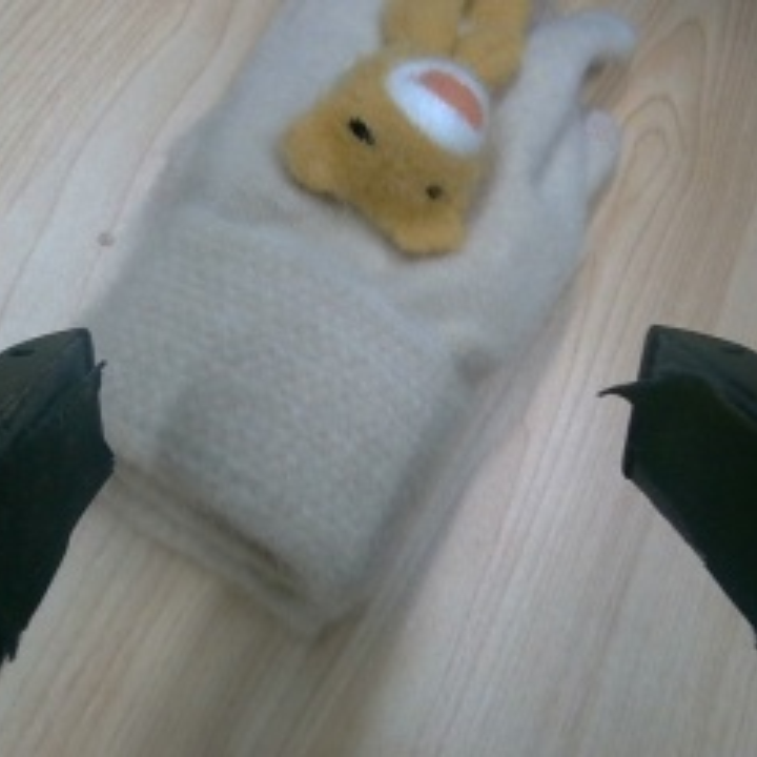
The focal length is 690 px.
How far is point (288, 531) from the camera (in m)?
0.13
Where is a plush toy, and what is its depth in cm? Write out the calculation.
Location: (386, 146)
Endpoints: (338, 85), (488, 133)
Size in pixels = sqrt((488 - 338)^2 + (133 - 85)^2) = 157 px
Actual size ≈ 3.1 cm
Depth = focal length * actual size / size in pixels = 690 * 3.1 / 157 = 13.6 cm
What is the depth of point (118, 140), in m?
0.18
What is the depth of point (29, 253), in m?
0.17
